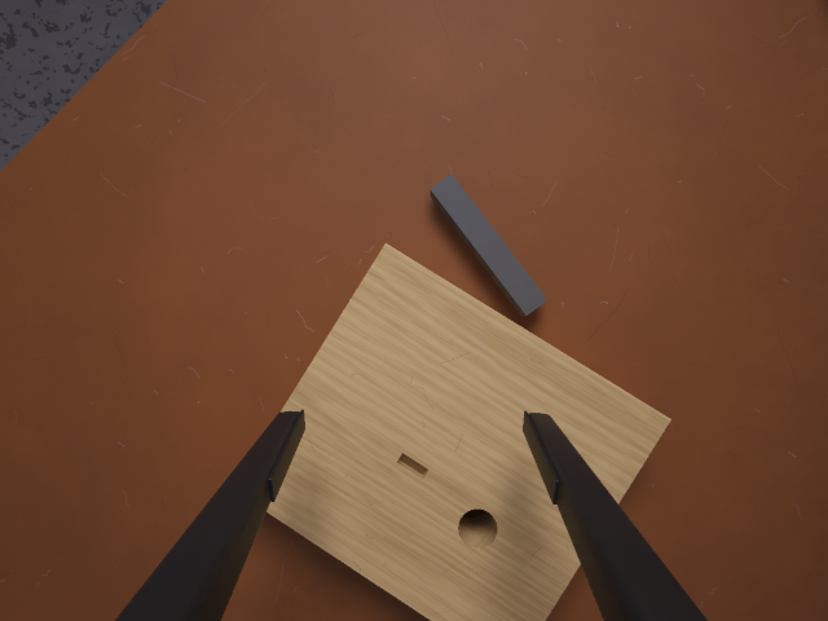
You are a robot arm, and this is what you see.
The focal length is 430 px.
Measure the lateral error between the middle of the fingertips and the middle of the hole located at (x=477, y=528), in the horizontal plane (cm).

4.9

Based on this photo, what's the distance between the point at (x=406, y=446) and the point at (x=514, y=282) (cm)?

7.4

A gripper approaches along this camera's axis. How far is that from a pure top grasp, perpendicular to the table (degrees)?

3

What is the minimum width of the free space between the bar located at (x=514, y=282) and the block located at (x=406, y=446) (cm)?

0.6

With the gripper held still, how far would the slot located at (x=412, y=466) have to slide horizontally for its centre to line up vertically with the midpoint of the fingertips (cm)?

2.2

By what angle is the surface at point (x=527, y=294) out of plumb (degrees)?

90

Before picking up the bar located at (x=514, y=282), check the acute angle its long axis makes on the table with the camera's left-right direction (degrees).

53

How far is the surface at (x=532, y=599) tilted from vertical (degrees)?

90

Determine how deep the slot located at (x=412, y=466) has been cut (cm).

0.4

